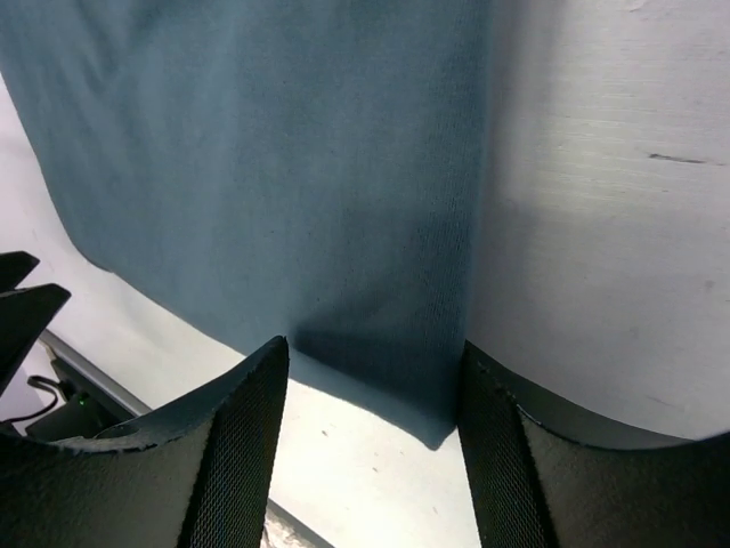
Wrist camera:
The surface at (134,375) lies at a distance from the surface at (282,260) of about 30.4 cm.
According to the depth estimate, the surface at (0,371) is 23.4 cm from the camera.
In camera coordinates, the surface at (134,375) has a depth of 38.7 cm.
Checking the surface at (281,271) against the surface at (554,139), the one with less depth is the surface at (554,139).
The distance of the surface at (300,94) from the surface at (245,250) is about 6.5 cm.
